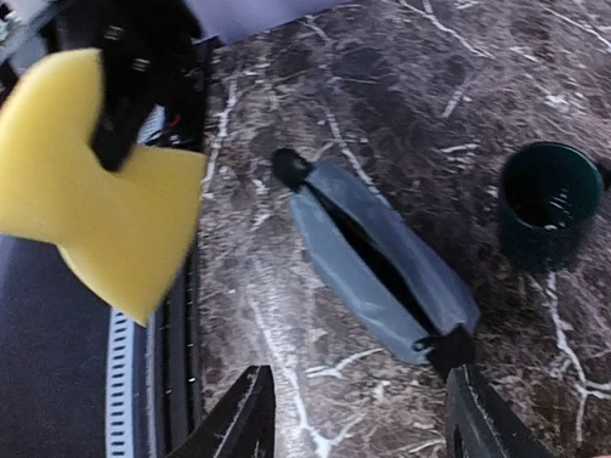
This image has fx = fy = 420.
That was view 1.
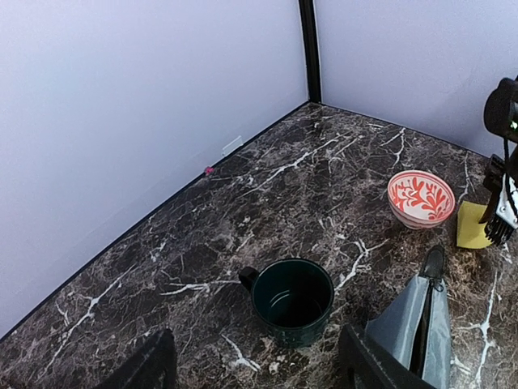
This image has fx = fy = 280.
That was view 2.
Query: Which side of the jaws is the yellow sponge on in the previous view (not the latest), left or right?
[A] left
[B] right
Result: A
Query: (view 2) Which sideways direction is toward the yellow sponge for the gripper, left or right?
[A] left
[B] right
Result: B
